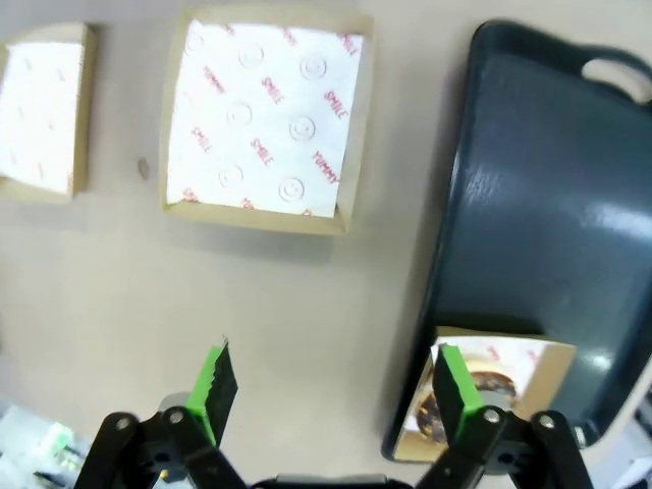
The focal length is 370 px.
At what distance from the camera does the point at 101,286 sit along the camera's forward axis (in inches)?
11.64

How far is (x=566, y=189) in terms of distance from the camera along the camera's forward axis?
0.813ft

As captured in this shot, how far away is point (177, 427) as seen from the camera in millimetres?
86

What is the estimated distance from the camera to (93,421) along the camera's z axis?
0.36m

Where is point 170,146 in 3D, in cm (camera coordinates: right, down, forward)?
(-11.4, -7.7, 24.6)

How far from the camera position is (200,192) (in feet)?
0.86

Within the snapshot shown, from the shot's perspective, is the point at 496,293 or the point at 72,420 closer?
the point at 496,293

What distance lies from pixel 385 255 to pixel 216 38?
8.03 inches

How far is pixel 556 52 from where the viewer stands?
0.20 m

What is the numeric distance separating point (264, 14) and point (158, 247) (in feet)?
0.65

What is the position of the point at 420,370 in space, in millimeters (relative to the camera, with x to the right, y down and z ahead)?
(78, 98, 290)

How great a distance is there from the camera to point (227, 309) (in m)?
0.30

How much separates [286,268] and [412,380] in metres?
0.14

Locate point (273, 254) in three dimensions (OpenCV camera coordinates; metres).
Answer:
(-0.040, 0.001, 0.279)

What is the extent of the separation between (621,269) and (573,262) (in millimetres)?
67

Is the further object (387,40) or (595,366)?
(595,366)

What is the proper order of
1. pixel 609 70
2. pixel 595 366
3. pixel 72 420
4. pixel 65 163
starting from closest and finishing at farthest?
pixel 609 70, pixel 65 163, pixel 595 366, pixel 72 420

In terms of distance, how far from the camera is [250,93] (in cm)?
23.8

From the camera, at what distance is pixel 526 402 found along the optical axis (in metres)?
0.29

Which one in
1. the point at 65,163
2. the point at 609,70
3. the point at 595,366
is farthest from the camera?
the point at 595,366

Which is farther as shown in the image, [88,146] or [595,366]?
[595,366]

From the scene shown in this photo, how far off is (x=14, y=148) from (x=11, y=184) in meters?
0.04

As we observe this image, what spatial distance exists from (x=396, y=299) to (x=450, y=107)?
0.497 ft
